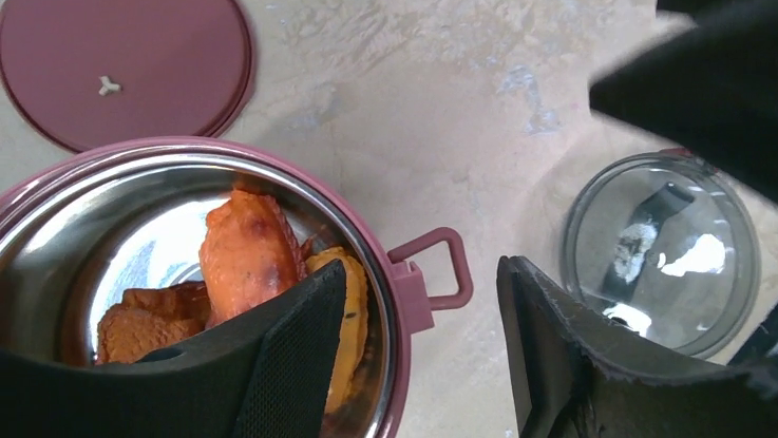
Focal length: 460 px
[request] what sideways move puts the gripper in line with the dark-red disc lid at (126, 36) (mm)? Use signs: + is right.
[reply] -197
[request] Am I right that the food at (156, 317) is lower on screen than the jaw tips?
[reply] yes
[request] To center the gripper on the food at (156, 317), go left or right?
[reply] left
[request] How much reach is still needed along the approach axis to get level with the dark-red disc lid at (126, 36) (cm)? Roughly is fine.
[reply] 18
